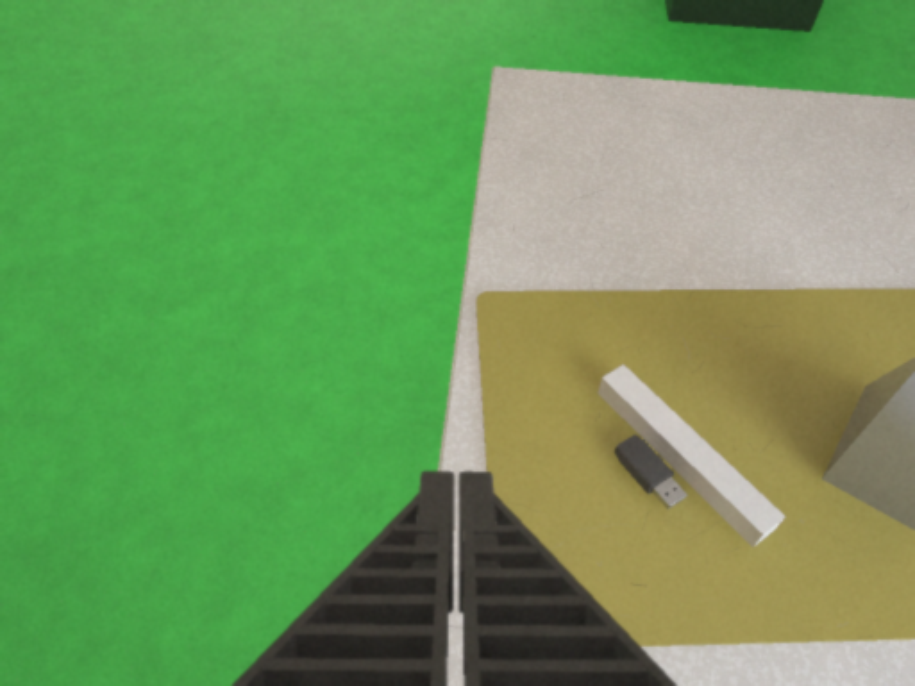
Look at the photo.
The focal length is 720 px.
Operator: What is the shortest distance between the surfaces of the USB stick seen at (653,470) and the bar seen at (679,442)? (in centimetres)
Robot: 0.6
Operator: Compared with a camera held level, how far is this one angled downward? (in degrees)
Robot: 51
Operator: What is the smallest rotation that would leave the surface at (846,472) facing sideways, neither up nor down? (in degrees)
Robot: 0
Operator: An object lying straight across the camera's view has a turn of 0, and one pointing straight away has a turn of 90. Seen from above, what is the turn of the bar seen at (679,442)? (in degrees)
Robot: 54
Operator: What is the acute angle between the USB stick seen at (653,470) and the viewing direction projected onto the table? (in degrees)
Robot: 34
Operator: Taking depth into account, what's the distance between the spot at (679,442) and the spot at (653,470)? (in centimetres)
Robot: 2.1
